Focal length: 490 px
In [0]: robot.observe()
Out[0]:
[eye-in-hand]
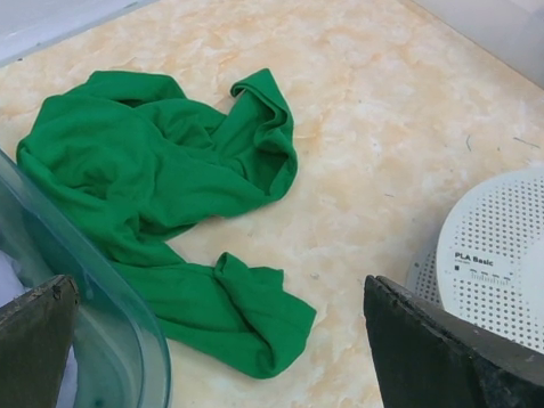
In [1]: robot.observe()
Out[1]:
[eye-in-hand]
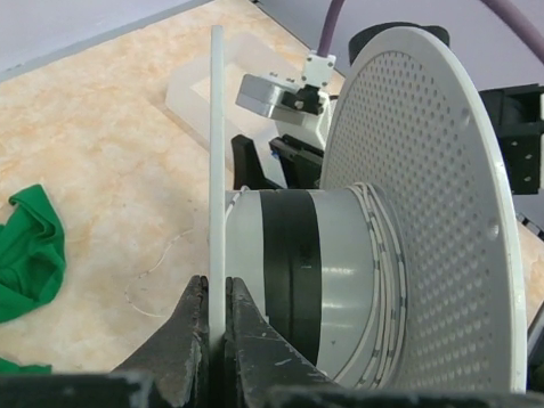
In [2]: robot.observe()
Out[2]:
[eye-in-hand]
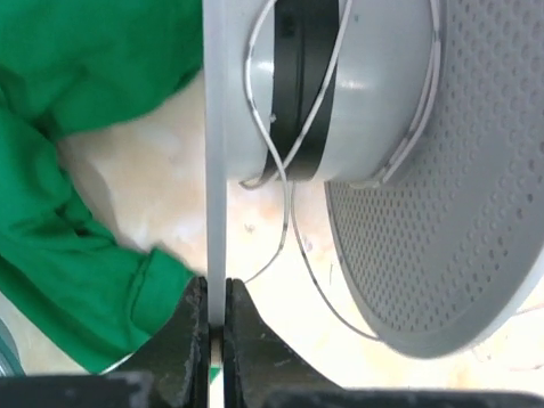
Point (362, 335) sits 32.4 cm from the camera.
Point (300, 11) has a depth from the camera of 14.3 cm.
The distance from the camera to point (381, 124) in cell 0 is 48.8 cm.
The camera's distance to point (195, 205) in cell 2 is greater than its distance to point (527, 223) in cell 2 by 17.9 cm.
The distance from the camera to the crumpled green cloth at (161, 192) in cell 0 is 37.4 cm.
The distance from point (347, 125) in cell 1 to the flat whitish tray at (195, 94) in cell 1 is 54.6 cm.
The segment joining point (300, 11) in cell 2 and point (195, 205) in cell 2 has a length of 17.4 cm.
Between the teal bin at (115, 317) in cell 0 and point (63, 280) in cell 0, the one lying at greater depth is the teal bin at (115, 317) in cell 0.
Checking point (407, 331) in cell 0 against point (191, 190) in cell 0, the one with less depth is point (407, 331) in cell 0.
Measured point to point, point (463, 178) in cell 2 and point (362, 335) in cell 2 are 20.5 cm apart.
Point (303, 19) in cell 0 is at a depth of 56.1 cm.
